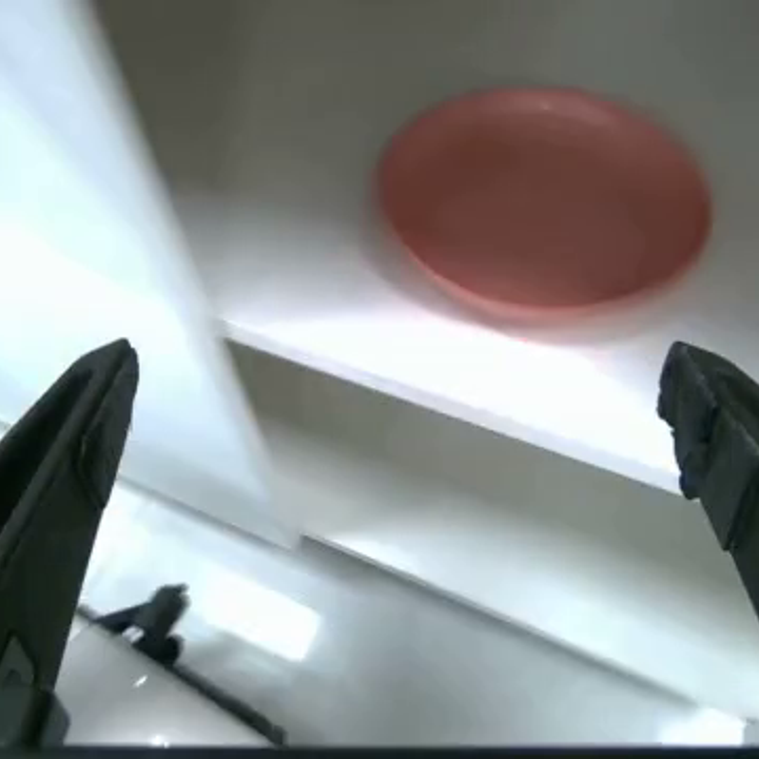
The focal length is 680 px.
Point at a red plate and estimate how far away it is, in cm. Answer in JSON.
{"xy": [545, 195], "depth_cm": 34.8}
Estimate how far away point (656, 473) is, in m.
0.28
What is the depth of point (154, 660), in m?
0.46
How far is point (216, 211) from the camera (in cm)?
38.0
